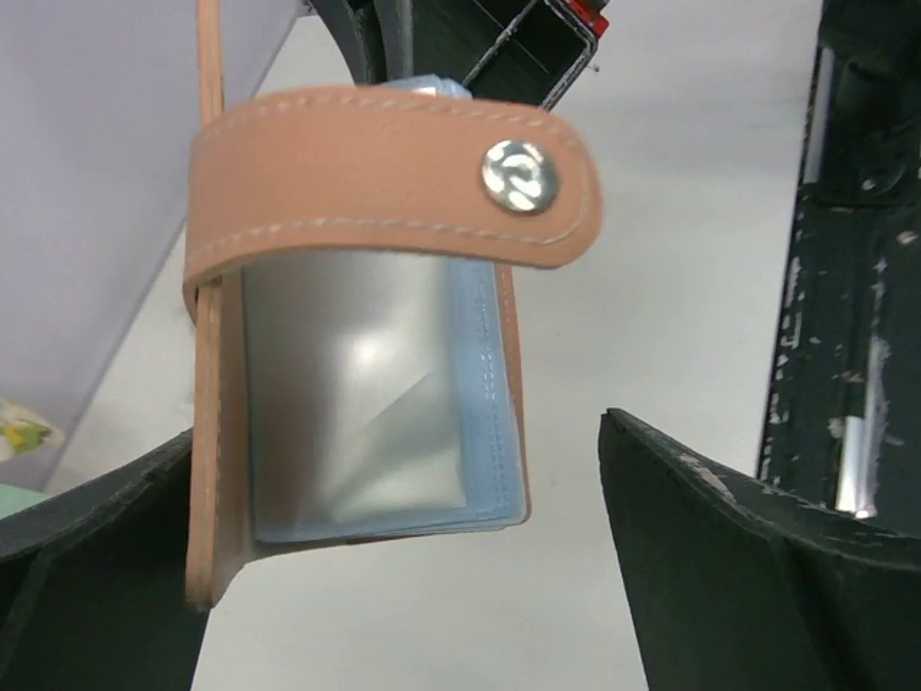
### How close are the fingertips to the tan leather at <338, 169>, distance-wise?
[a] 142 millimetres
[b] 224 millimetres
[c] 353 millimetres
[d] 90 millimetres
d

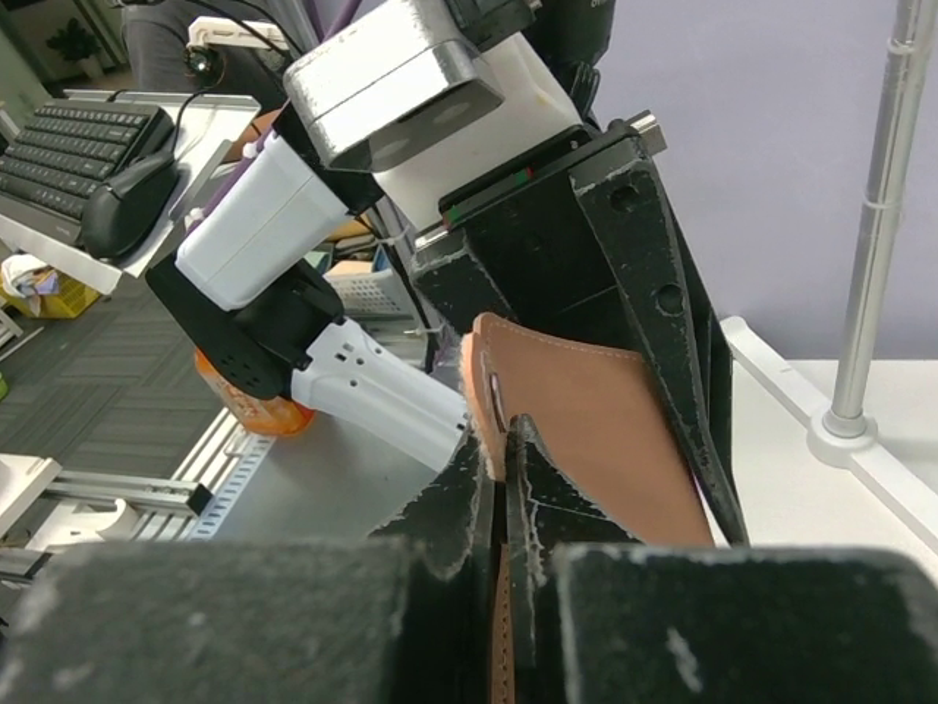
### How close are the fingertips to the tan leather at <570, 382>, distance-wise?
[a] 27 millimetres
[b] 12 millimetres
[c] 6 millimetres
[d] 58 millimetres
a

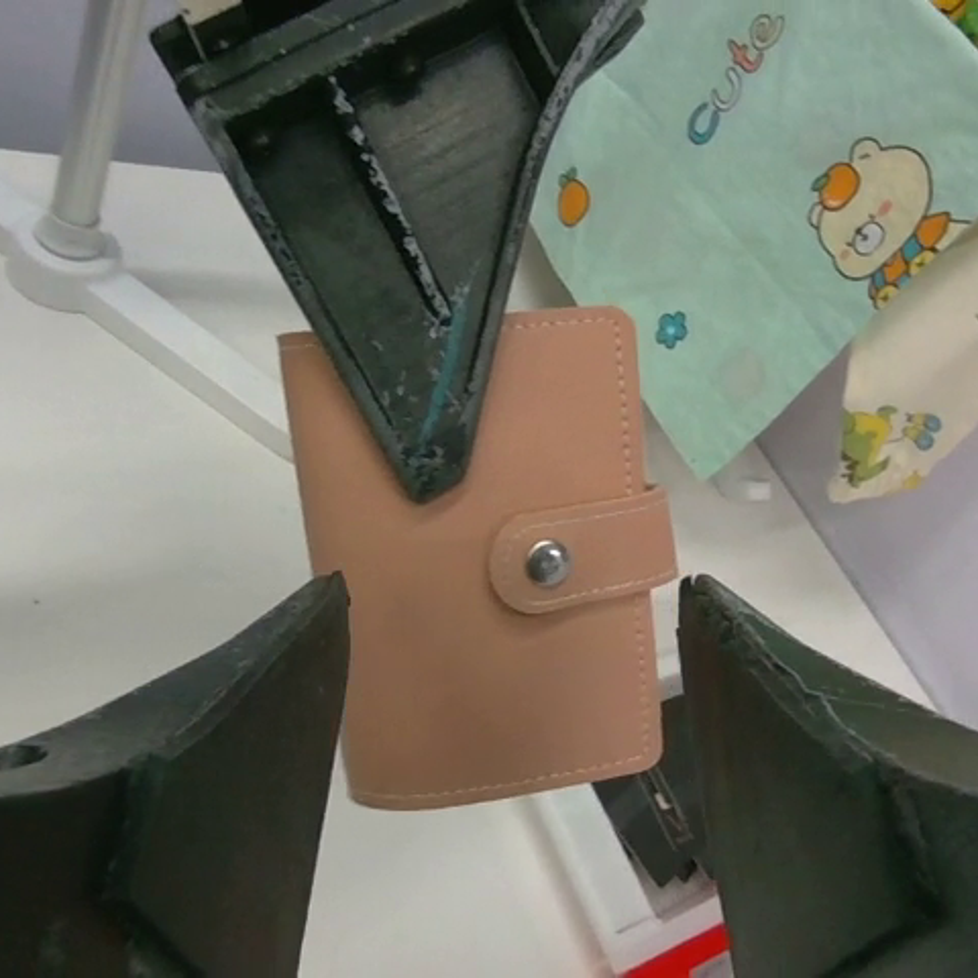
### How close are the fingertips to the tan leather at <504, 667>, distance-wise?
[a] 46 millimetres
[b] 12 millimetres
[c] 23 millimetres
a

